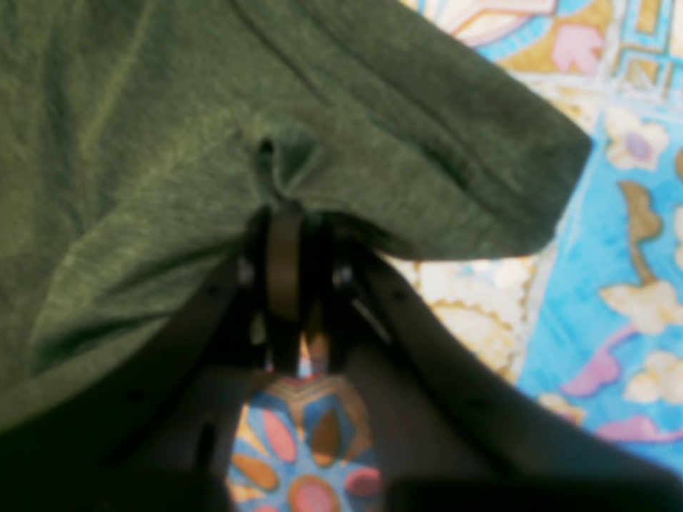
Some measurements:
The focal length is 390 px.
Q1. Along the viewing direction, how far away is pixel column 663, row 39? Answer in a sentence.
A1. The depth is 9.5 cm.

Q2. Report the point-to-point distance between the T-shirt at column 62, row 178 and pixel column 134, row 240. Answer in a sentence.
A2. The distance is about 4.4 cm.

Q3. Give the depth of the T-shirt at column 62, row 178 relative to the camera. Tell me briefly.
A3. About 13.2 cm.

